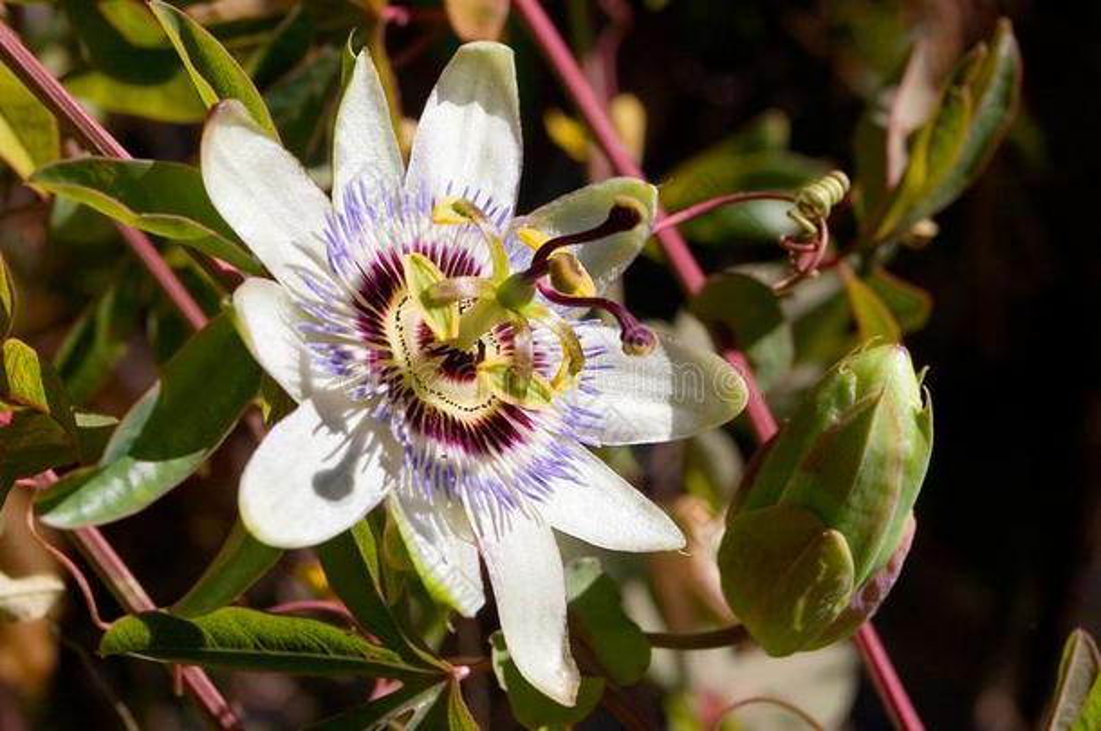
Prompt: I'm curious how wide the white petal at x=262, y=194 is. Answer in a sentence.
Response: That'd be about 11 mm.

